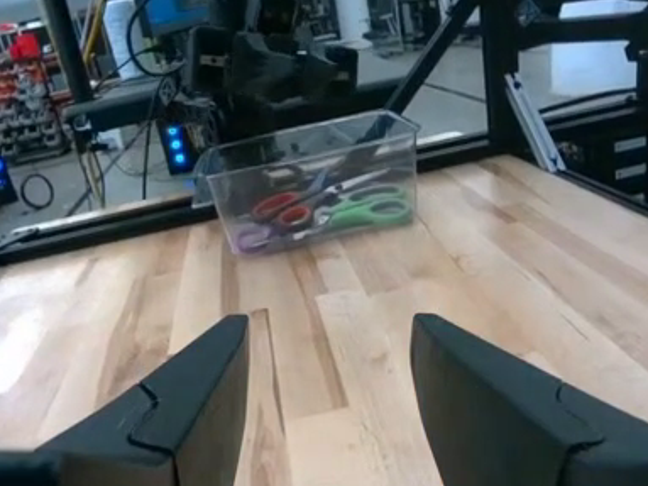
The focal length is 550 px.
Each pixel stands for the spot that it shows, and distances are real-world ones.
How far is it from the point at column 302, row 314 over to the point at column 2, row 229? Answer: Around 4328 mm.
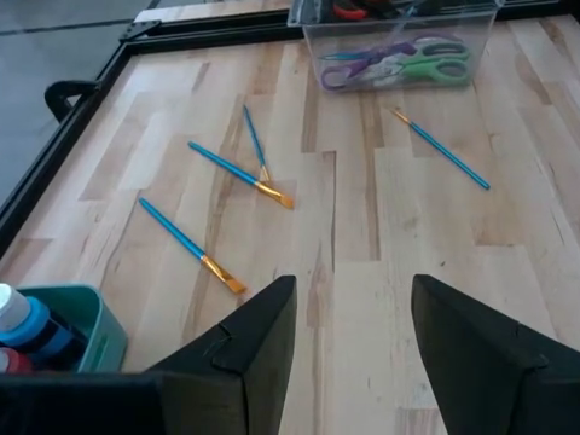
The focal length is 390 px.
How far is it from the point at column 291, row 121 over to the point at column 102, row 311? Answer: Around 321 mm.
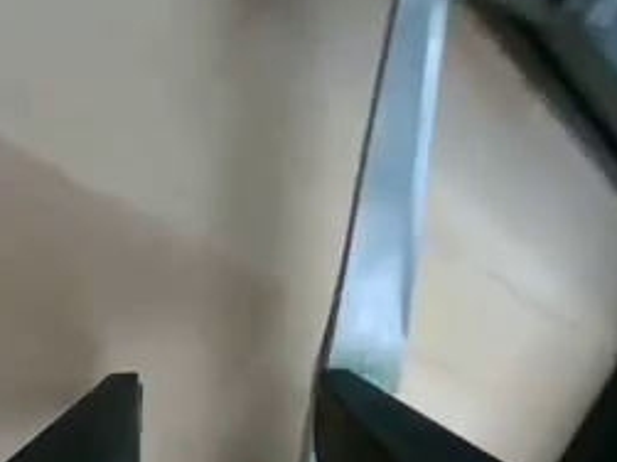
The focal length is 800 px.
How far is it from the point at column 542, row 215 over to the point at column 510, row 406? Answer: Around 46 mm.
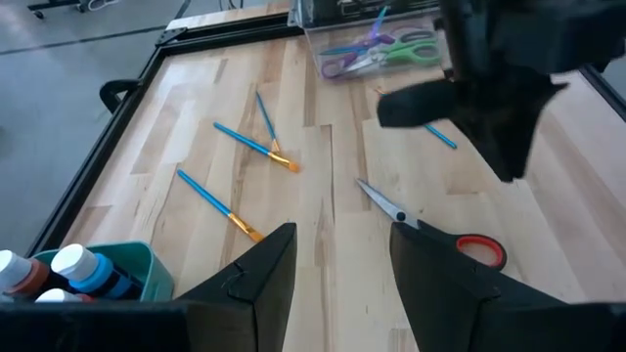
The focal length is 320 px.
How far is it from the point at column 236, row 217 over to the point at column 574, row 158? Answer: Around 407 mm.
